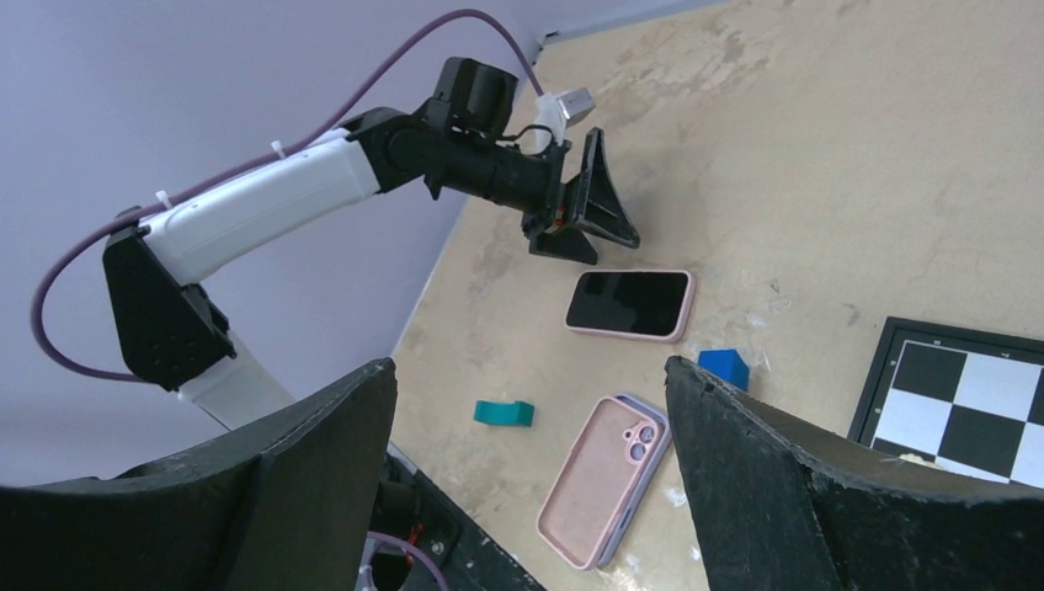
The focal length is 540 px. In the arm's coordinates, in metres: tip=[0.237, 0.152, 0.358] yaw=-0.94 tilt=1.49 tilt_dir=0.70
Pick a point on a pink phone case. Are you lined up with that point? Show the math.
Pink phone case: at (672, 337)
Going straight down, the gripper lands at: (872, 574)
Offset right in the picture ≈ -0.094 m
Offset up in the picture ≈ 0.219 m
Picture right, in the arm's axes = (cos(yaw), sin(yaw)) = (cos(-0.94), sin(-0.94)) = (0.590, -0.808)
Picture up, in the arm's axes = (-sin(yaw), cos(yaw)) = (0.808, 0.590)
Move = offset right × picture right + offset up × picture up = -0.094 × (0.590, -0.808) + 0.219 × (0.808, 0.590) = (0.121, 0.205) m
New position = tip + move = (0.237, 0.152) + (0.121, 0.205) = (0.358, 0.357) m
Distance to move = √(0.121² + 0.205²) = 0.238 m
Lined up (within 0.02 m)? 0.238 ≥ 0.02, so no
